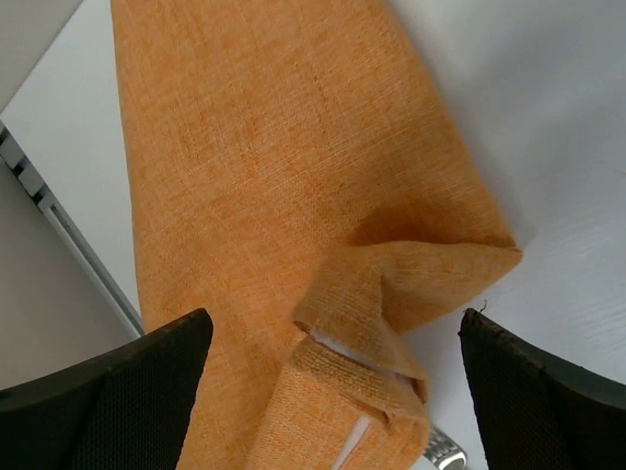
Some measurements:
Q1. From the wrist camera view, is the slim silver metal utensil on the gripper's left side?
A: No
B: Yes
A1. A

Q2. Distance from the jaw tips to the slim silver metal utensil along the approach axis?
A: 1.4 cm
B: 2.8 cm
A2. A

